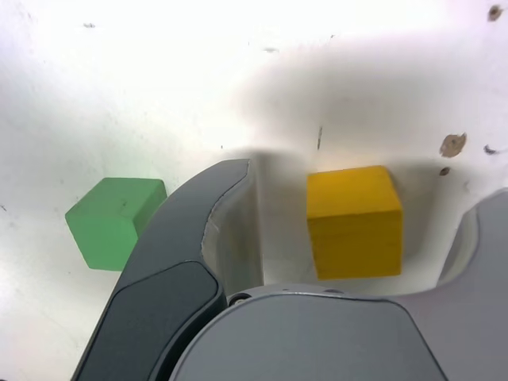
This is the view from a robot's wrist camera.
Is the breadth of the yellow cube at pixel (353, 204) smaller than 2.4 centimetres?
no
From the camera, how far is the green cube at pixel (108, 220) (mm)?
156 millimetres
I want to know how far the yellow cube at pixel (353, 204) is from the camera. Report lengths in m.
0.141 metres
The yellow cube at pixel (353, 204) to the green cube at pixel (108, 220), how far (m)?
0.120 metres
